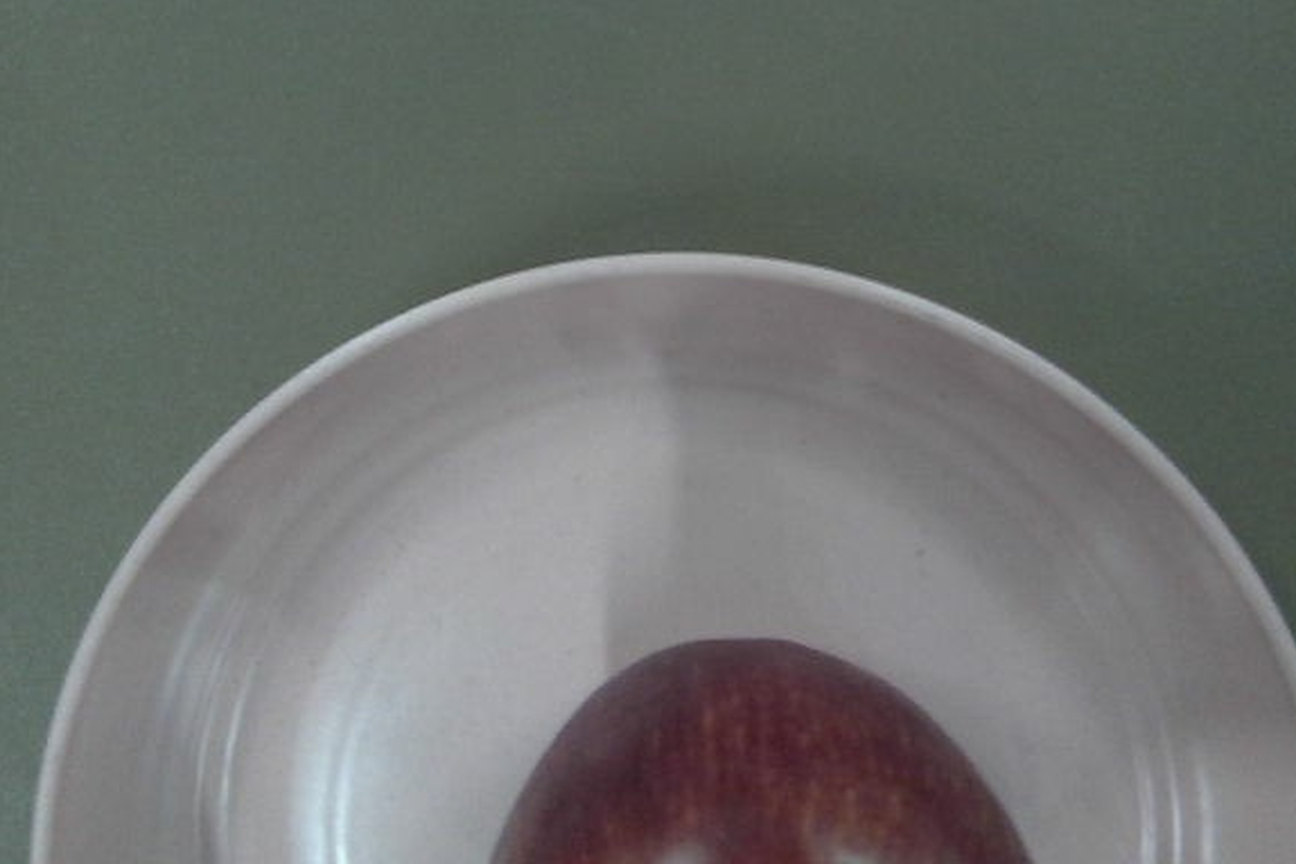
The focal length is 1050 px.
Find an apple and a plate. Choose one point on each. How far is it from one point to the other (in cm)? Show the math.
Apple: pixel (725, 750), depth ≈ 12.2 cm
Plate: pixel (576, 468), depth ≈ 17.8 cm
Gap in the image plane ≈ 3.3 cm
Depth gap = 17.8 − 12.2 = 5.6 cm
Total distance = √(gap in the image plane² + depth gap²) = √(3.3² + 5.6²) = 6.5 cm
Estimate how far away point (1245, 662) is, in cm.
15.9
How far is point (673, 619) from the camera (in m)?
0.179
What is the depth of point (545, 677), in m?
0.181
